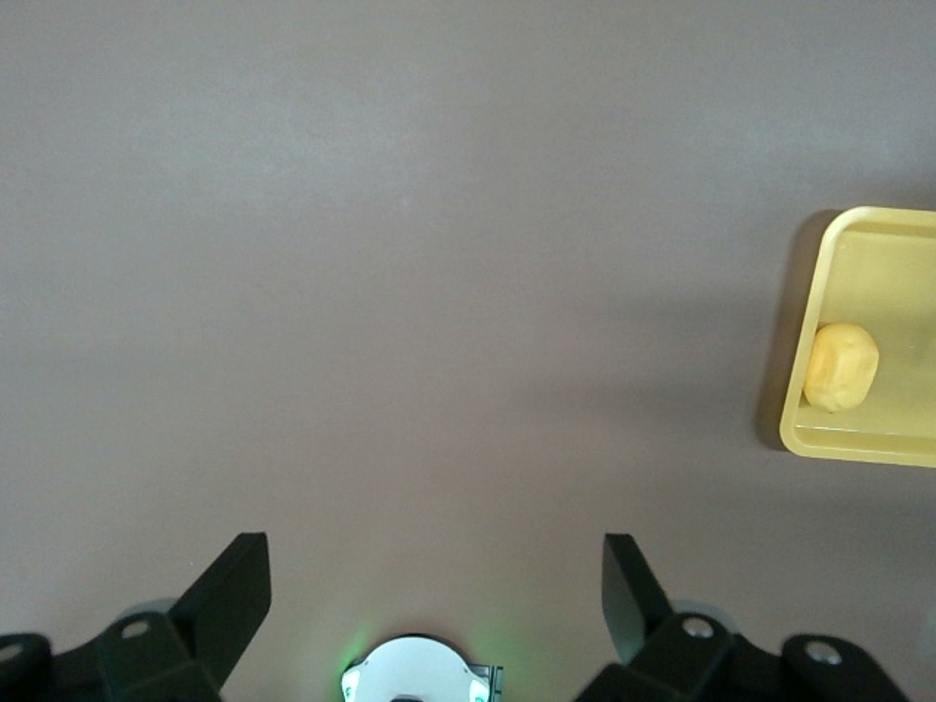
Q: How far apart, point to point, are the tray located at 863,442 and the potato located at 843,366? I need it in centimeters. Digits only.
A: 11.2
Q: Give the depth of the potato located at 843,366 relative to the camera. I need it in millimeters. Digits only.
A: 560
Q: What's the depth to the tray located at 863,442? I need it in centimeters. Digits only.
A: 61.0
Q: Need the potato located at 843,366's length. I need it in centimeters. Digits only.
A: 9.3
